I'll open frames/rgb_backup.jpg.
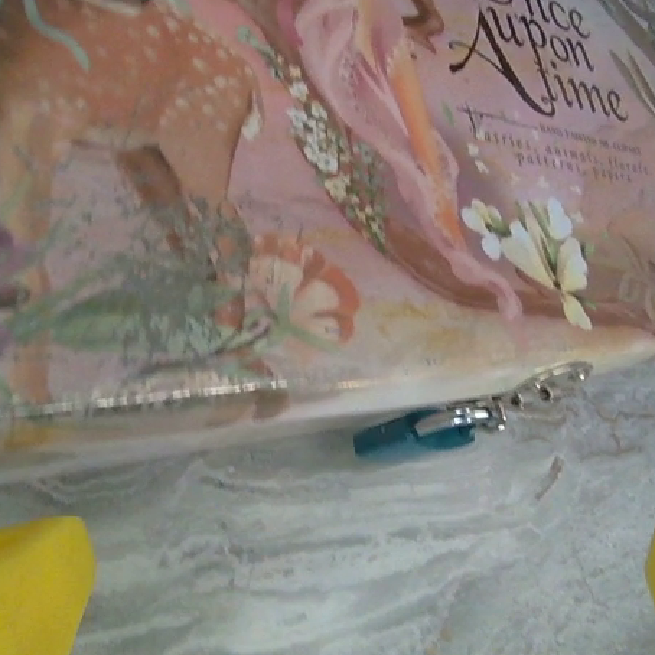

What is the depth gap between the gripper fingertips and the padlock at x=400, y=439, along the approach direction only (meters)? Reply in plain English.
Approximately 0.059m.

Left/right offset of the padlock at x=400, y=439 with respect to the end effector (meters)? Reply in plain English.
0.009m right to line up with the padlock at x=400, y=439.

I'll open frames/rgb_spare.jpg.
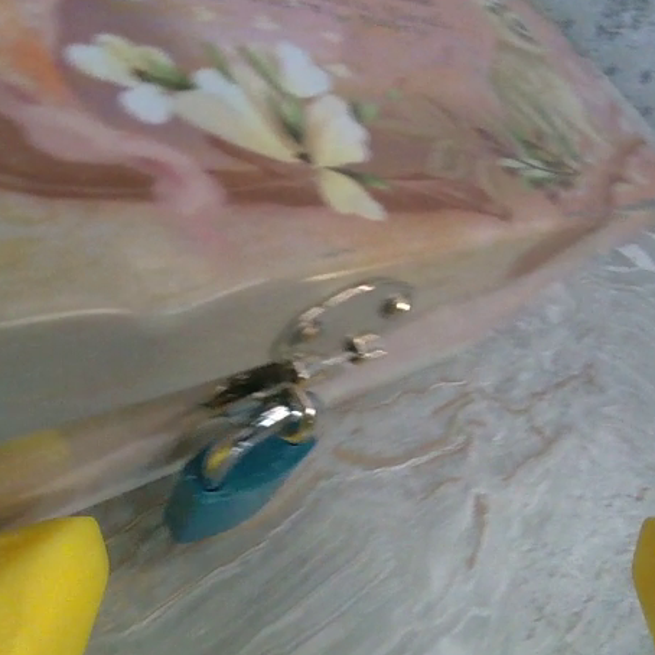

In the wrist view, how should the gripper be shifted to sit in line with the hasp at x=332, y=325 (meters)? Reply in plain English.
It needs 0.005m left and 0.037m up.

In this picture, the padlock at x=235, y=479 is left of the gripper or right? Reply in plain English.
Left, that's it.

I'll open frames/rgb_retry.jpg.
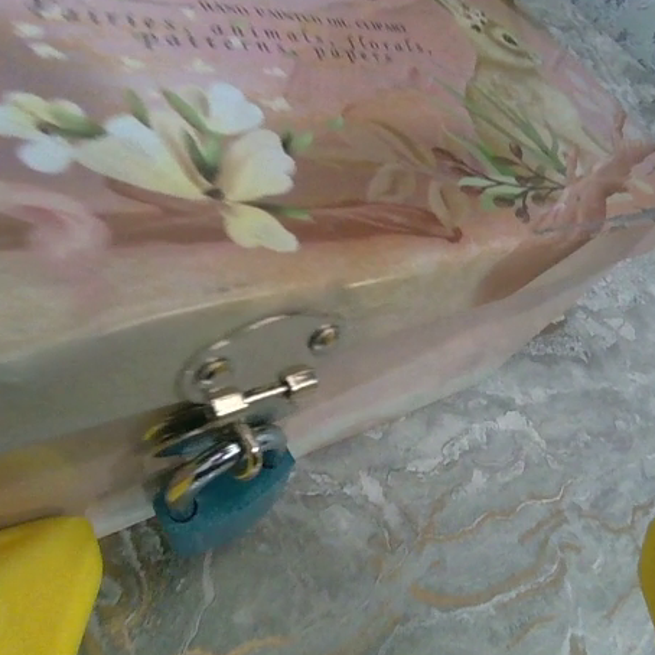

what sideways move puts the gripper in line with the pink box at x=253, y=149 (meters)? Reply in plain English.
Best guess: 0.016m left.

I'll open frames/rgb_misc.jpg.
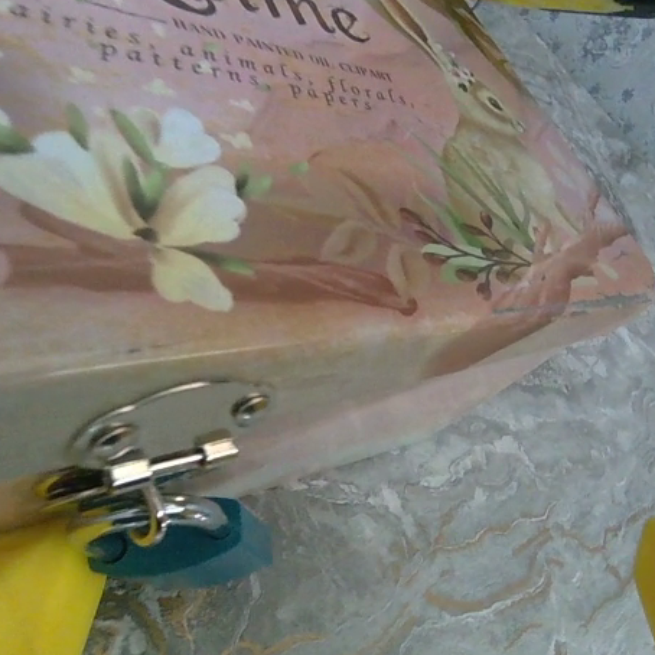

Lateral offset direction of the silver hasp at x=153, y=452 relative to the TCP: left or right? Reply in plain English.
Left, that's it.

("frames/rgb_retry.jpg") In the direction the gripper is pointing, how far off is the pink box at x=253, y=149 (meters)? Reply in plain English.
0.011m ahead.

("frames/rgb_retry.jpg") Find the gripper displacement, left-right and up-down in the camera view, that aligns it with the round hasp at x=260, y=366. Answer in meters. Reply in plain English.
Move 0.014m left and 0.037m up.

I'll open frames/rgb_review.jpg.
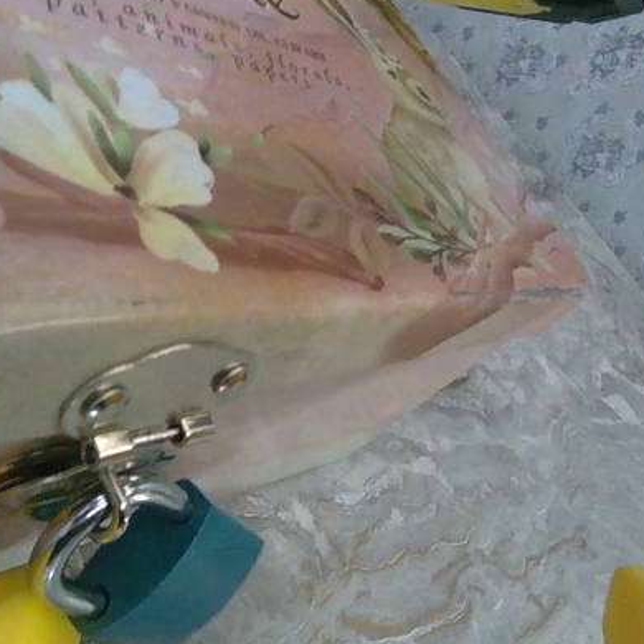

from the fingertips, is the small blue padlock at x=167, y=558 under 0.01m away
No

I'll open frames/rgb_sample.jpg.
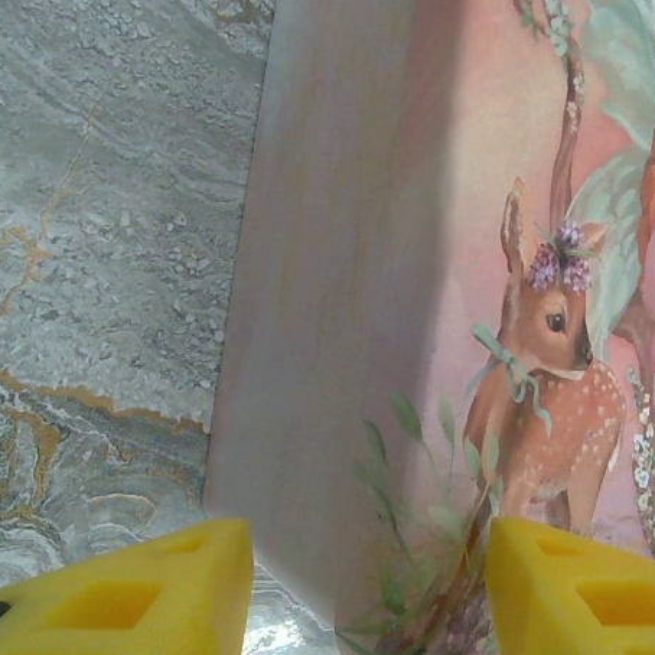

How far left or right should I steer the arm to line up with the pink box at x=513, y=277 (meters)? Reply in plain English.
It's 0.024m right.

